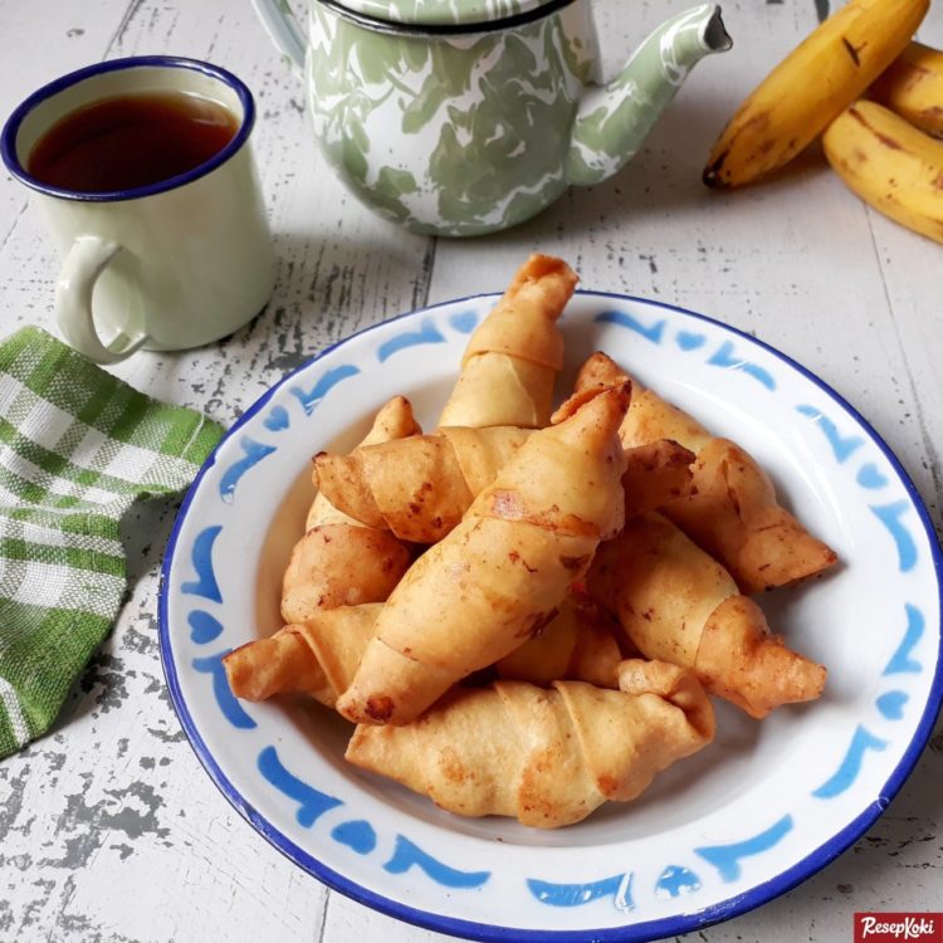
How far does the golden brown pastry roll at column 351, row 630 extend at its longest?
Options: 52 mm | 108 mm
108 mm
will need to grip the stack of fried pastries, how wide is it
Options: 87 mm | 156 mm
156 mm
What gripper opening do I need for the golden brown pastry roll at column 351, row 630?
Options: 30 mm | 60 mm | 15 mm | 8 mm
30 mm
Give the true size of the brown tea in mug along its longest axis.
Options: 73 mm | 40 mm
73 mm
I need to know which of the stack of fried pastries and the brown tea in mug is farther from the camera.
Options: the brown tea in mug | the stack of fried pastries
the brown tea in mug
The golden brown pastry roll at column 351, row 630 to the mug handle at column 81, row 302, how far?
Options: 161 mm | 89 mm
161 mm
